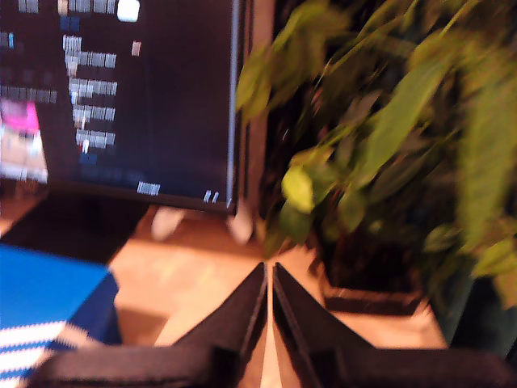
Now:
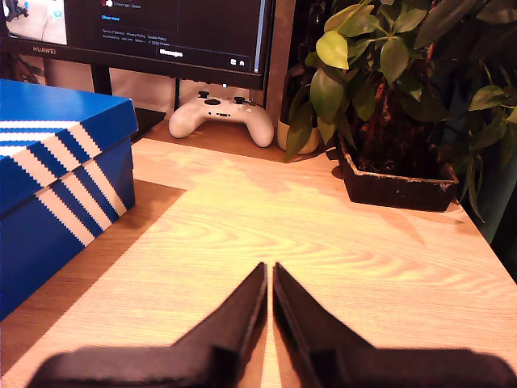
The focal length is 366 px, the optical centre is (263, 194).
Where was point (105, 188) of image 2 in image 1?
hidden
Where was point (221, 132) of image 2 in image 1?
[203, 223]
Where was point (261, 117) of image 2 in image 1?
[239, 212]
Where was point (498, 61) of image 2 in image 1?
[449, 202]
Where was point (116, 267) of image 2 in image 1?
out of view
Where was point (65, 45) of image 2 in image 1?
[46, 178]
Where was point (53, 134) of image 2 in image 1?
[44, 349]
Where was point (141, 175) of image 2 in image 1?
[126, 297]
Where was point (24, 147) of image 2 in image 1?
[20, 378]
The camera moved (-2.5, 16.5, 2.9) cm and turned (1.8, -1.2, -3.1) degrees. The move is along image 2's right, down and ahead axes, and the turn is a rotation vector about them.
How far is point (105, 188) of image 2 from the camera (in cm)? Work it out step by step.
Same point in image 1: hidden, so can't triangulate
Depth ≈ 33.8 cm
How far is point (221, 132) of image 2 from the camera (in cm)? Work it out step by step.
Same point in image 1: (203, 223)
Lens distortion: small
Corrected for the turn = (203, 223) rotated by (-1.8, 1.2, 3.1) degrees = (209, 231)
Parallax in y = 231 − 132 = 99 px
Pixels from centre = 231 − 194 = 37 px
Depth = (focal length × move down − pixels from centre × move ahead) ÷ parallax = (366 × 16.5 − 37 × 2.9) ÷ 99 = (6039 − 107.3) ÷ 99 = 5931.7 ÷ 99 = 59.9 cm
